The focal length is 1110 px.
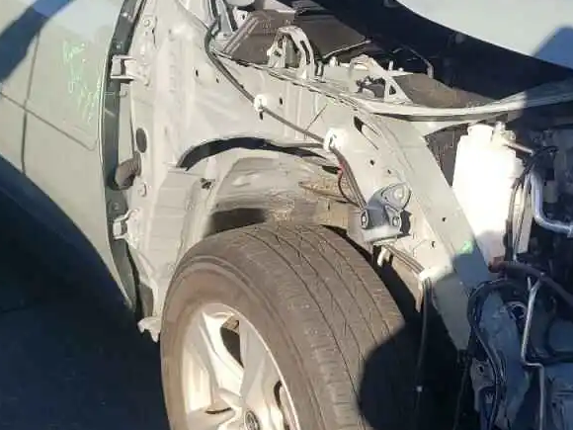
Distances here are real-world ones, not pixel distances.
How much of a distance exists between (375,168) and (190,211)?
0.82 m

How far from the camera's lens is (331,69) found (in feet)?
8.92

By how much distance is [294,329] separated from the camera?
2454mm

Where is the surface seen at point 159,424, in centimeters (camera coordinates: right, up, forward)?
(-41, -69, 372)

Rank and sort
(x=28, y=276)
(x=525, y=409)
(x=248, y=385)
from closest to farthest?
(x=525, y=409) → (x=248, y=385) → (x=28, y=276)

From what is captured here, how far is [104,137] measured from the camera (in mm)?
3213

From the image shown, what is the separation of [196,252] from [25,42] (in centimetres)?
115

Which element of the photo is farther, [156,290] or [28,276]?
[28,276]

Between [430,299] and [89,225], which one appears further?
[89,225]

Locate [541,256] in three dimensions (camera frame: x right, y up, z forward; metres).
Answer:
(0.58, -0.09, 2.47)

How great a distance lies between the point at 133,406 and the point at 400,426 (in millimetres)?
1610

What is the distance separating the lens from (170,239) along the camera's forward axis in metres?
3.15

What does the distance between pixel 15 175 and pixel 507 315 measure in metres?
2.19

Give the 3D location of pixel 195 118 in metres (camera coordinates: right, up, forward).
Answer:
(-0.23, 0.25, 2.91)

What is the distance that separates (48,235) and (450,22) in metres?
1.95

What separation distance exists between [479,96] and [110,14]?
116 cm

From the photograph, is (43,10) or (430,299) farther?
(43,10)

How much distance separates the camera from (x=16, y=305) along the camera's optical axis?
4643 millimetres

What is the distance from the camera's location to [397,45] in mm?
2803

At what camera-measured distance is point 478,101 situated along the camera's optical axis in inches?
98.1

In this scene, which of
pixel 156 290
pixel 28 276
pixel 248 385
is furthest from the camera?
pixel 28 276

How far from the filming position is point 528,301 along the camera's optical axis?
2.23 meters

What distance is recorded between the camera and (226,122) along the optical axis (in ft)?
9.35
